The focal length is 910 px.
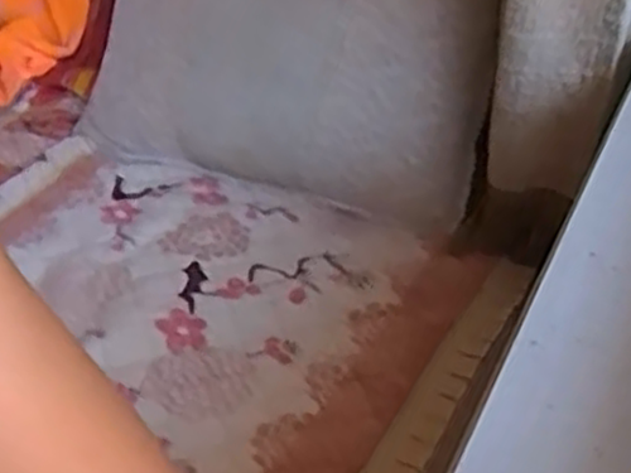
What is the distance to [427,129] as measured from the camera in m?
1.147

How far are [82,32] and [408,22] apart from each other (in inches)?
24.09

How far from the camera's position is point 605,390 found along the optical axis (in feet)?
1.775

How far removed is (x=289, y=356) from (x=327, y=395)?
0.077 metres

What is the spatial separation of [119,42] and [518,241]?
635 millimetres

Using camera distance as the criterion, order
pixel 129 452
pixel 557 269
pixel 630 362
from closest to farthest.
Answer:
pixel 129 452 < pixel 630 362 < pixel 557 269

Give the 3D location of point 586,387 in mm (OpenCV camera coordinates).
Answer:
(157, 89, 543)

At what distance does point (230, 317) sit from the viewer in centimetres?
103.1

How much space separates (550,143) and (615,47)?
12.8 cm

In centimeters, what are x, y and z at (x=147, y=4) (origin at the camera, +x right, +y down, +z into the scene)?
(-24.4, -33.5, 131.4)

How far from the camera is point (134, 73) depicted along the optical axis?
128.9 cm

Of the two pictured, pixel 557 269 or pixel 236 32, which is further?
pixel 236 32

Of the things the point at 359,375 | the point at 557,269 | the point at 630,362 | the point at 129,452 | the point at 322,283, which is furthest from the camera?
the point at 322,283

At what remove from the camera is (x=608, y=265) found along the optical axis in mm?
635

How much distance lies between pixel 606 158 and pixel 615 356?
236mm

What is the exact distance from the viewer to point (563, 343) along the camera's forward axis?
22.42 inches

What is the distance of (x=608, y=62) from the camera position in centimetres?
92.9

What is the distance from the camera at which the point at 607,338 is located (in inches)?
22.53

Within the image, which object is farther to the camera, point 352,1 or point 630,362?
point 352,1

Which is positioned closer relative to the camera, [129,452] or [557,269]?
[129,452]

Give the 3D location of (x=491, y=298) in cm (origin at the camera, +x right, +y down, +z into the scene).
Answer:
(20.1, 7.2, 106.7)

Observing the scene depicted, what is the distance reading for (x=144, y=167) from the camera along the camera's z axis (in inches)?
51.22

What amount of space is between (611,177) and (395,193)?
464 mm
